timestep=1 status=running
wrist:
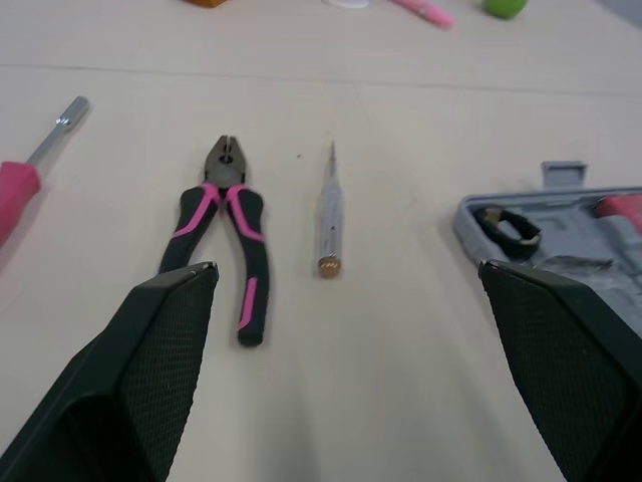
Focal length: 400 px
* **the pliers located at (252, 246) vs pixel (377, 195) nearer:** pliers located at (252, 246)
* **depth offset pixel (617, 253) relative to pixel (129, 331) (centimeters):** 20
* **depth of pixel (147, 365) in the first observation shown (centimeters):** 6
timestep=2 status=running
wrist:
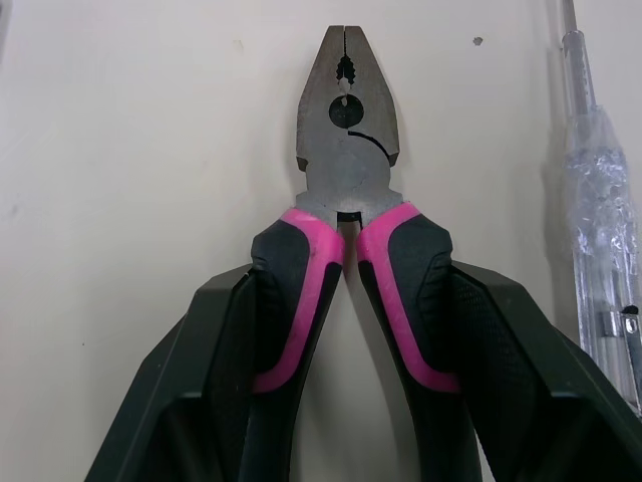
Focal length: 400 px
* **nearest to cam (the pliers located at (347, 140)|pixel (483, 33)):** pliers located at (347, 140)
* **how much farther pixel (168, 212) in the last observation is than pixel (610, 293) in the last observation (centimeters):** 2
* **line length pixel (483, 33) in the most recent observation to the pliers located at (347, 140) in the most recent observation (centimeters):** 7
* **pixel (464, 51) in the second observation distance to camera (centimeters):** 13
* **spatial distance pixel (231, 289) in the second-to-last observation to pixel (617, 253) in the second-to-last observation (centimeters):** 26
